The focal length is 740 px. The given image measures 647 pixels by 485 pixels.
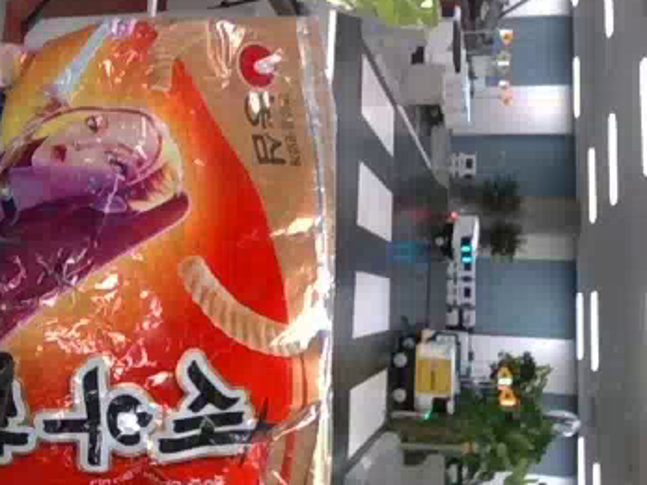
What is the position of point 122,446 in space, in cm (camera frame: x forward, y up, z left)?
(19.2, -5.2, 5.1)

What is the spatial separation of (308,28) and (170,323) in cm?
10.1

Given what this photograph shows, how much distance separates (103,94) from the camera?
207 mm

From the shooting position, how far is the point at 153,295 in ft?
0.652

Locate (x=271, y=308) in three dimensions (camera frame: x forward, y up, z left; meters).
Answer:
(0.203, -0.018, 0.014)

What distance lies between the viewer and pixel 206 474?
19.6 centimetres

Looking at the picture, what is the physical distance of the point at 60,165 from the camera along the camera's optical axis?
0.199 metres

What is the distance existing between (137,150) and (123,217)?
20mm

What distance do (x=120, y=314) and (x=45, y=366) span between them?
22 millimetres

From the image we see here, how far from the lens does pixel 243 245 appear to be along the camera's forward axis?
20.6 centimetres

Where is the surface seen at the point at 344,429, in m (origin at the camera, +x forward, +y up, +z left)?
(5.834, -1.427, -0.154)

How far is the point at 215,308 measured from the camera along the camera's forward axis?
7.94 inches

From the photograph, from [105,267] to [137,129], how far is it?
0.040m

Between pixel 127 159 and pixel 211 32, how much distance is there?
0.162 feet

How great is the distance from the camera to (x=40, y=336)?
0.190 meters

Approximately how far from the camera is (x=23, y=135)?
0.658 ft

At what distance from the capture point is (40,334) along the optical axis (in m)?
0.190

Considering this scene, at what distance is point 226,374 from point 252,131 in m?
0.069
